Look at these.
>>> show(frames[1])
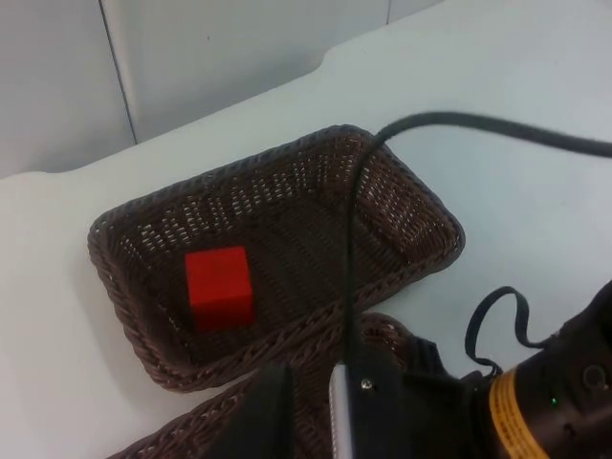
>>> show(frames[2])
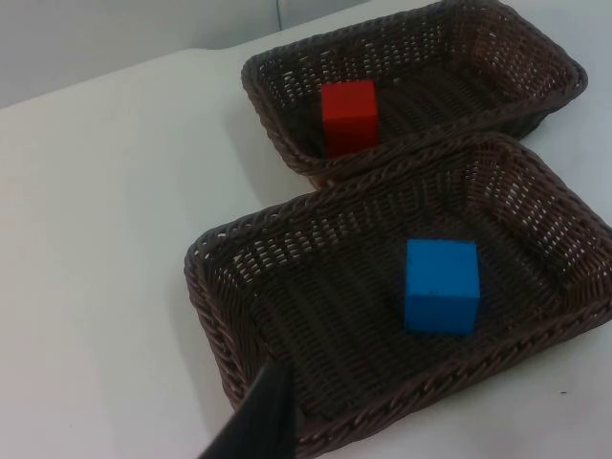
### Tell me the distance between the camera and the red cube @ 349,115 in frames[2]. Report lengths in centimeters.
52.5

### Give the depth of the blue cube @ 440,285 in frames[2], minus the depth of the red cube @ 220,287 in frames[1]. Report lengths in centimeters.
-6.3

